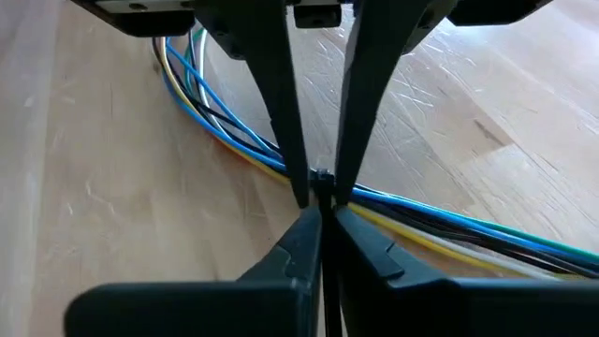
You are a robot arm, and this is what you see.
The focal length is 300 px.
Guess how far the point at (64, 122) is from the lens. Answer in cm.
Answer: 15.4 cm.
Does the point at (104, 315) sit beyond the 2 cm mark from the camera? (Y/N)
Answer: Y.
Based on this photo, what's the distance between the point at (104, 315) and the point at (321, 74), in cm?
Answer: 16.8 cm.
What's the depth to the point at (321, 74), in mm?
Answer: 180 mm.
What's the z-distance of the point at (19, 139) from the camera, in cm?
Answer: 14.6 cm.
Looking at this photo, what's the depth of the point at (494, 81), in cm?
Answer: 18.1 cm.
